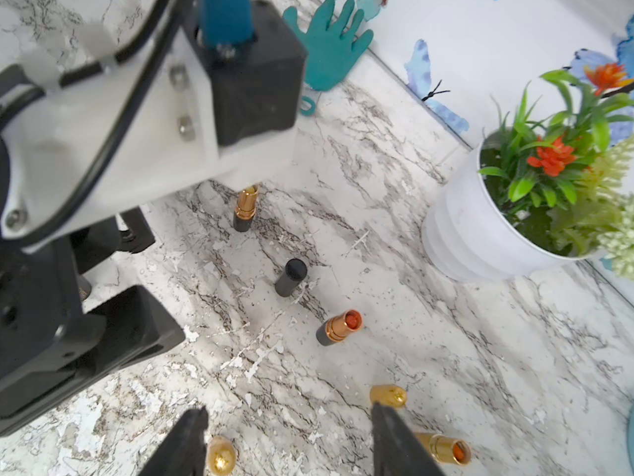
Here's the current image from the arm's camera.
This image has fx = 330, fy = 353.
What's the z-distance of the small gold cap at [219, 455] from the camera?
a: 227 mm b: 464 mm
a: 227 mm
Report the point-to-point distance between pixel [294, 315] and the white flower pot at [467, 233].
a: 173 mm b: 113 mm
a: 173 mm
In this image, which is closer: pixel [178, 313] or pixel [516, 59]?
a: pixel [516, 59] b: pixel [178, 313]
b: pixel [178, 313]
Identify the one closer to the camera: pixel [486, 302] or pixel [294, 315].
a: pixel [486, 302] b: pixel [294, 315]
b: pixel [294, 315]
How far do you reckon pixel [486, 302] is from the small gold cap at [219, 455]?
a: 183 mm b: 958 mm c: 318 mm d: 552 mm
c: 318 mm
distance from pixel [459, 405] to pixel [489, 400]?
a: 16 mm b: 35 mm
b: 35 mm
